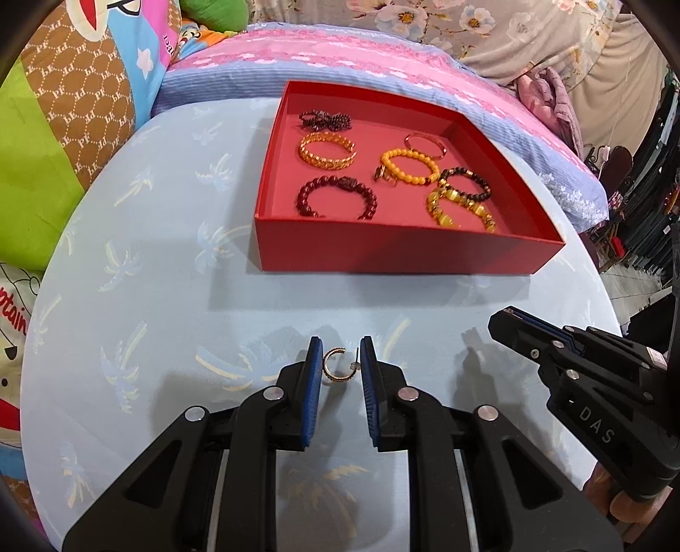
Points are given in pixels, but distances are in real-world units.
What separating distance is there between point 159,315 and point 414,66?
0.77 m

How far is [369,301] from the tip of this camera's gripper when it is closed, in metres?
0.04

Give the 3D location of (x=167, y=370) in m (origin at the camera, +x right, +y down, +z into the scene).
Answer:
(-0.097, 0.054, 0.117)

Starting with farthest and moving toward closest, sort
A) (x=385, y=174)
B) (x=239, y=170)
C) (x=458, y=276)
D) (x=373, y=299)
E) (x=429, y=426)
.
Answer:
1. (x=385, y=174)
2. (x=239, y=170)
3. (x=458, y=276)
4. (x=373, y=299)
5. (x=429, y=426)

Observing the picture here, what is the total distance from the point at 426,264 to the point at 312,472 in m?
0.14

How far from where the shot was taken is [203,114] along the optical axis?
10.57 inches

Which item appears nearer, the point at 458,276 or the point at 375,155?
the point at 458,276

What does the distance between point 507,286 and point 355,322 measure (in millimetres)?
141

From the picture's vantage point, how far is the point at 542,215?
0.607 ft

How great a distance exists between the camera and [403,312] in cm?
16.3

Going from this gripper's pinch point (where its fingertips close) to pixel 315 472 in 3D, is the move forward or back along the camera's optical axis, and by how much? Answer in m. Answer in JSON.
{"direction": "back", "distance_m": 0.025}

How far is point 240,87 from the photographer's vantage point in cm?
32.3

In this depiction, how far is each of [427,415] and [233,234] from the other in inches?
6.40

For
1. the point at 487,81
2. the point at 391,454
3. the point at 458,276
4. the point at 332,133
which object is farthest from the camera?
the point at 487,81

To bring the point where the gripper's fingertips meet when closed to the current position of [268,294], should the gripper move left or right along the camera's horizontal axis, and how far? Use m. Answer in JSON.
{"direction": "left", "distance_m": 0.043}

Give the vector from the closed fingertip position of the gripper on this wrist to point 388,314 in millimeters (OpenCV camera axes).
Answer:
(31, -11, 31)

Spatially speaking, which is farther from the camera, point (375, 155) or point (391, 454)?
point (375, 155)

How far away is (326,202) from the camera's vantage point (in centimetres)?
20.1

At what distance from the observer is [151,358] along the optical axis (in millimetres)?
118

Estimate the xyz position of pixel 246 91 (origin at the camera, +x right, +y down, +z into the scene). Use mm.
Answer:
(-153, -302, 329)

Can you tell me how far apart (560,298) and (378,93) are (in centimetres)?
31.6

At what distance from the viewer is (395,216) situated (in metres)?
0.21

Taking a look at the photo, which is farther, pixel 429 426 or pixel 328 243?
pixel 328 243

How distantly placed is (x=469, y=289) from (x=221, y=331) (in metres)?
0.17

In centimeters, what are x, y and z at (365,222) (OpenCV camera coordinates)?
(1.3, -2.6, 12.7)

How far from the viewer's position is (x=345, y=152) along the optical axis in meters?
0.25

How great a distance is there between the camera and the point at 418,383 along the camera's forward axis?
0.14 meters
